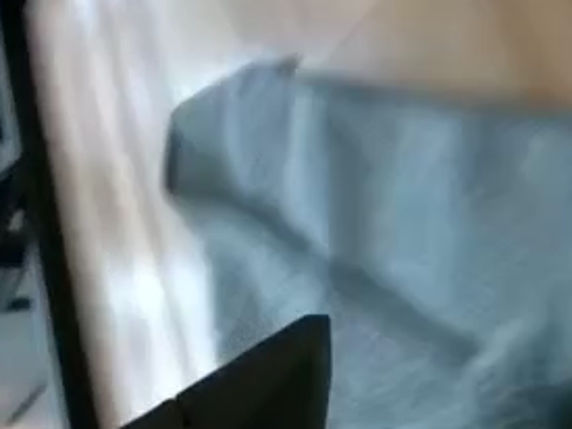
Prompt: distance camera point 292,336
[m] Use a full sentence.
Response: The camera is separated from point 292,336 by 0.10m.

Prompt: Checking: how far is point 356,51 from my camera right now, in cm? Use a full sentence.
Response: The distance between the lens and point 356,51 is 21cm.

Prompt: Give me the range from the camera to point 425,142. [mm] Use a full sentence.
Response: Point 425,142 sits 178mm from the camera.

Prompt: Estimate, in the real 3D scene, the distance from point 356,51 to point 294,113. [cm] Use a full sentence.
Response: From point 356,51 to point 294,113 it is 3cm.

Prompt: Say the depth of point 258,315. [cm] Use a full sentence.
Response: Point 258,315 has a depth from the camera of 25cm.

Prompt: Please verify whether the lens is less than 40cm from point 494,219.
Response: Yes

